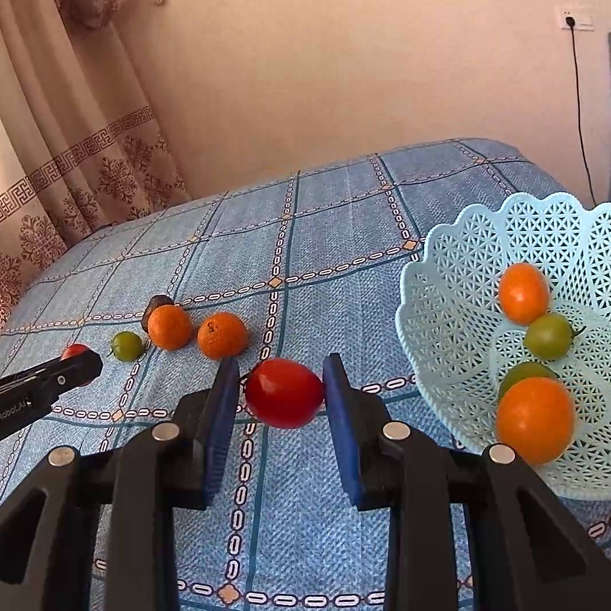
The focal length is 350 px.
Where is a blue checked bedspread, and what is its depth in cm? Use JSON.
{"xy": [305, 254], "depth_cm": 34.8}
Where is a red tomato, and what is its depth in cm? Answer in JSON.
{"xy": [285, 396], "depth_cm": 11.6}
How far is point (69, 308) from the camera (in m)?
0.418
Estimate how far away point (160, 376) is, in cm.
28.1
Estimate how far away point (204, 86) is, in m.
1.032
